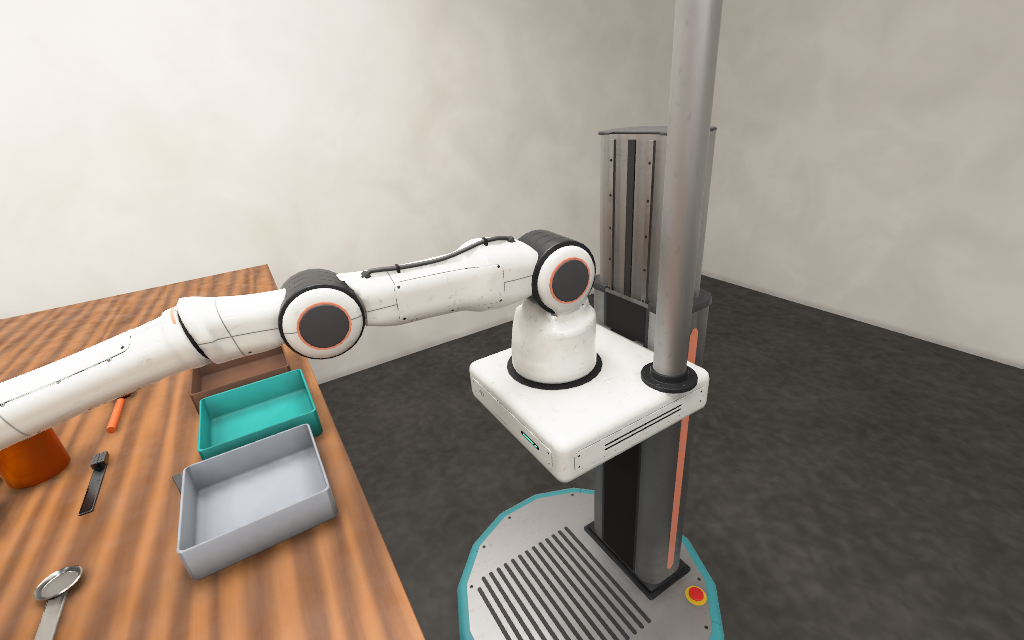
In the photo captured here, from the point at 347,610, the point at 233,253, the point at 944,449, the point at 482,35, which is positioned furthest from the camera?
the point at 482,35

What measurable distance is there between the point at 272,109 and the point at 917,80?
10.115 ft

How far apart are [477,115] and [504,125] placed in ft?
0.597

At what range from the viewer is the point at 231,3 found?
1.861 m

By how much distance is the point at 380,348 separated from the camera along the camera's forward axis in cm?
270.8

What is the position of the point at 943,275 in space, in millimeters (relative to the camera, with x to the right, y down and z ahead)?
(2239, -231, 2368)

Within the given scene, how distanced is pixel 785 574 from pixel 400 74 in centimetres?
258.8

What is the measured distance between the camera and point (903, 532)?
58.11 inches

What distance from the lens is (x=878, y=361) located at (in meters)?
2.364

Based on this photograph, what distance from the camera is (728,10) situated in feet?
9.545

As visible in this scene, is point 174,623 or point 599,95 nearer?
point 174,623

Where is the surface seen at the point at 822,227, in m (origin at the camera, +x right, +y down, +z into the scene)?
(1.904, -0.567, 2.797)

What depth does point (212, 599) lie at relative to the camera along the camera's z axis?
608 mm

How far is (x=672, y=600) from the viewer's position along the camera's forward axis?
3.531 feet

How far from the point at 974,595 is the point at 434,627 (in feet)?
5.019

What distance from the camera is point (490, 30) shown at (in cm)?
243.4

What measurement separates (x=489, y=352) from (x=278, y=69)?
1750 millimetres

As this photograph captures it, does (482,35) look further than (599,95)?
No

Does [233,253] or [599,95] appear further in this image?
[599,95]

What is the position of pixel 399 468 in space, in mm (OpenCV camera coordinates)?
(-473, 625, 1920)

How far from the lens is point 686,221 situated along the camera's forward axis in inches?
24.37

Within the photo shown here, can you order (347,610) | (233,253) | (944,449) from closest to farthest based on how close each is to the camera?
(347,610)
(944,449)
(233,253)

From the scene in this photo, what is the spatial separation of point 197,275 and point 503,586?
193.6 cm
